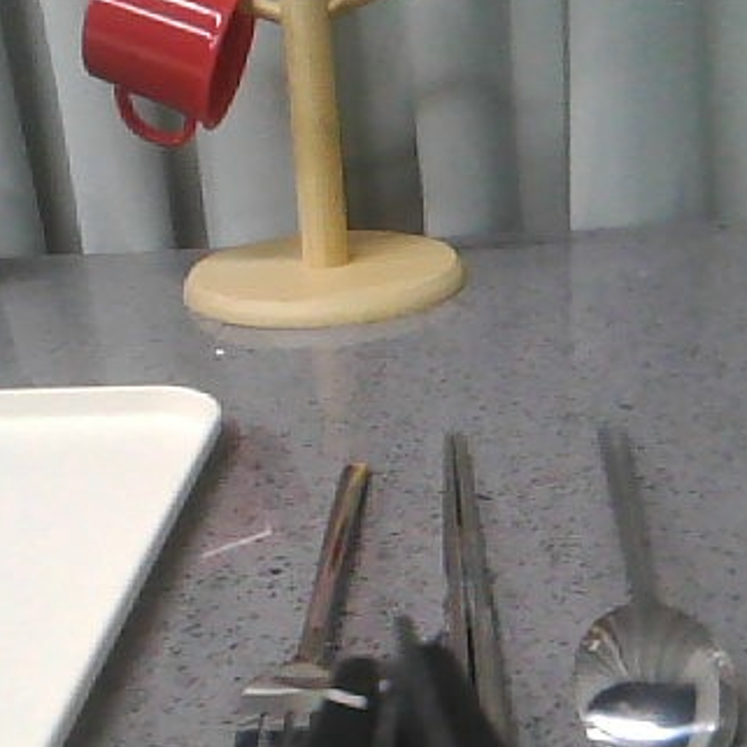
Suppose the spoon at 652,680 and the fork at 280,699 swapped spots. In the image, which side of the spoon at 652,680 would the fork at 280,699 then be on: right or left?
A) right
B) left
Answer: A) right
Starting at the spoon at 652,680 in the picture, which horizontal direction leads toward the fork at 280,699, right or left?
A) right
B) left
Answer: B) left
